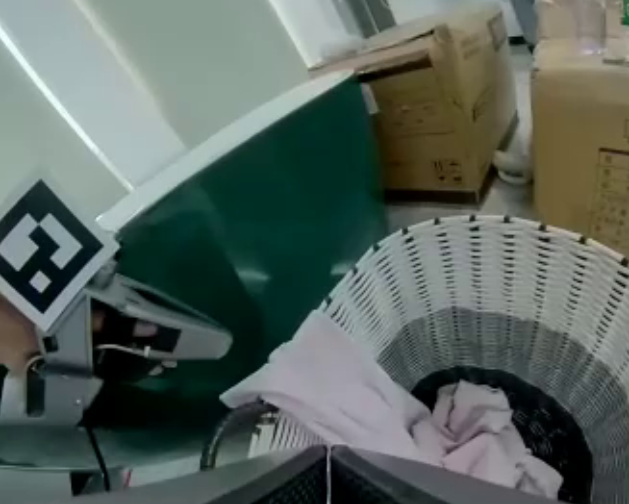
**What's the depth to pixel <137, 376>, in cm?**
18.7 cm.

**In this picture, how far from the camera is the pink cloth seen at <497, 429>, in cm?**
35.6 cm.

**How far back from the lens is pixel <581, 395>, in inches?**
9.7 in.

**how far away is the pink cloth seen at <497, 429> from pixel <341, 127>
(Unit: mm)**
642 mm.

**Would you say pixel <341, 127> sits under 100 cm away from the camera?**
Yes.

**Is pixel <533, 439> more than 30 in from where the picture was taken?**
No.

